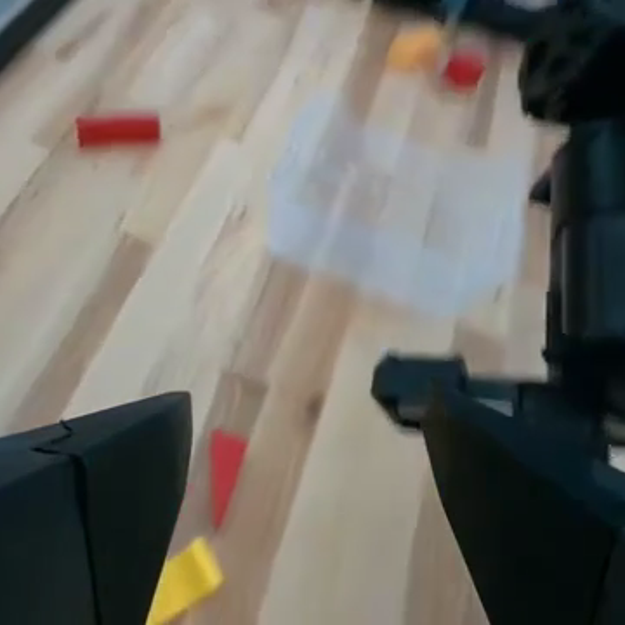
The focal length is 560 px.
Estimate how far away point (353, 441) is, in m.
0.417
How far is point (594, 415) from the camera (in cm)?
18.4
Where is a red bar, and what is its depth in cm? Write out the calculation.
Position in the image: (129, 129)
Edge pixels: (76, 132), (158, 127)
Span in pixels = sqrt((158 - 76)^2 + (132 - 127)^2) = 82 px
Actual span: about 7.4 cm
Distance from the camera = focal length * actual span / span in pixels = 560 * 7.4 / 82 = 50.5 cm
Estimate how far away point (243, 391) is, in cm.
42.4
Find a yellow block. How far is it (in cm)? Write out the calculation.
Position in the image: (414, 51)
Edge pixels: (389, 48), (438, 48)
Span in pixels = 438 - 389 = 49 px
Actual span: about 5.6 cm
Distance from the camera = focal length * actual span / span in pixels = 560 * 5.6 / 49 = 64.0 cm
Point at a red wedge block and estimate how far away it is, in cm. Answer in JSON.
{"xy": [228, 445], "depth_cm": 39.9}
